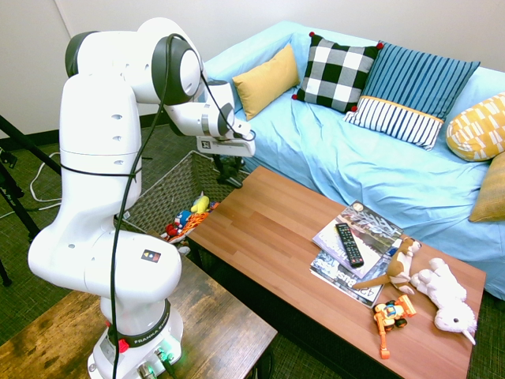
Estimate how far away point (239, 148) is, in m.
1.033
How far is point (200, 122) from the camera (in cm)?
86.0
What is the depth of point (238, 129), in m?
0.987
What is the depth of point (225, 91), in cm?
89.6
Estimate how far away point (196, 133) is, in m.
0.888
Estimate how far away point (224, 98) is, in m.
0.887
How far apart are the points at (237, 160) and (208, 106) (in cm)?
26.4
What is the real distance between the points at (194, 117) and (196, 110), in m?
0.018
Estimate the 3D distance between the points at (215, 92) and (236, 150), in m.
0.222
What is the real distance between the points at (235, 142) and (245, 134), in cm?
6.0
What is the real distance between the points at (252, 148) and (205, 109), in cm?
22.4
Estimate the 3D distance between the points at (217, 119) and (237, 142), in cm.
18.1
